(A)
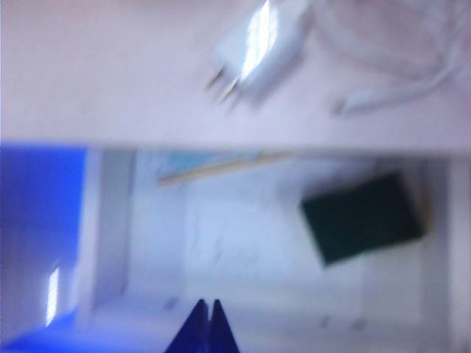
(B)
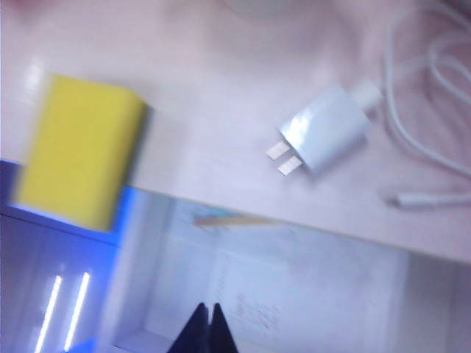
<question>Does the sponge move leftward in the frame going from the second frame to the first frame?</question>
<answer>no</answer>
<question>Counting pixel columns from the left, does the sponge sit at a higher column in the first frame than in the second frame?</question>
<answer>yes</answer>
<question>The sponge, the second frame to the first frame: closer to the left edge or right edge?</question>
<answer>right edge</answer>
